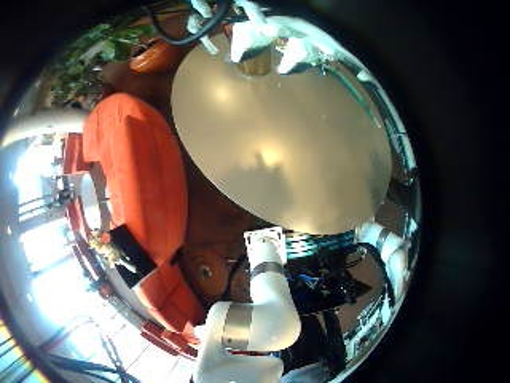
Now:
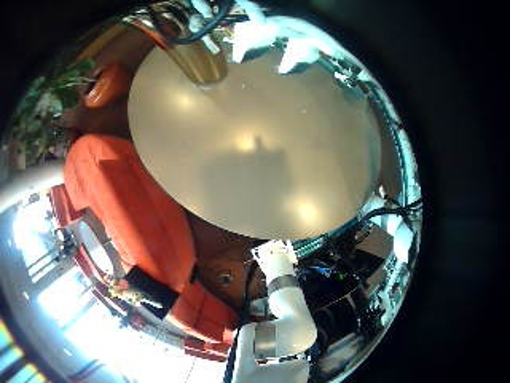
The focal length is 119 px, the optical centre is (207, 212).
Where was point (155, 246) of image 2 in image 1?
[150, 211]
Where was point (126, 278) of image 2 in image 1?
[111, 233]
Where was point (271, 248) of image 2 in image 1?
[265, 237]
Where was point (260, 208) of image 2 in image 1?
[266, 187]
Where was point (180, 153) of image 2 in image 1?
[210, 120]
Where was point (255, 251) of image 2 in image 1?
[248, 235]
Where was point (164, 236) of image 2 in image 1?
[162, 206]
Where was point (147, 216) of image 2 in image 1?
[153, 180]
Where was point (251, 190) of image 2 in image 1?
[262, 168]
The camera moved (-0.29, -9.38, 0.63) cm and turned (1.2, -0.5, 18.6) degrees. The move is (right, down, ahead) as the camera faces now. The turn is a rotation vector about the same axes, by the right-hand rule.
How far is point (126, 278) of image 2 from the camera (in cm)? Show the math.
Same point in image 1: (111, 233)
Lens distortion: too large to triangulate
Depth ≈ 61.4 cm
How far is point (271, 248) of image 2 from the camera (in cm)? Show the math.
Same point in image 1: (265, 237)
Lens distortion: too large to triangulate
Depth ≈ 36.0 cm
